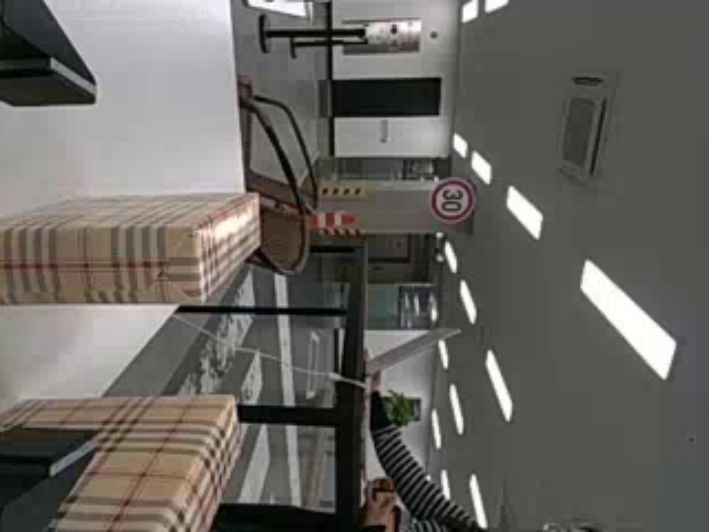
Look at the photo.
Prompt: From where this photo was taken, how far away is the point at <659, 448> (m)? Leave out the unit.
Response: 3.01

Prompt: What distance is the point at <446, 282> from the camera at (m)? Leave out the unit.
Response: 11.05

Prompt: Tell me whether the nearer-centre box at <78, 262> is closer to the camera than the point at <648, 45>. True or false? Answer null if you can't see it.
Response: true

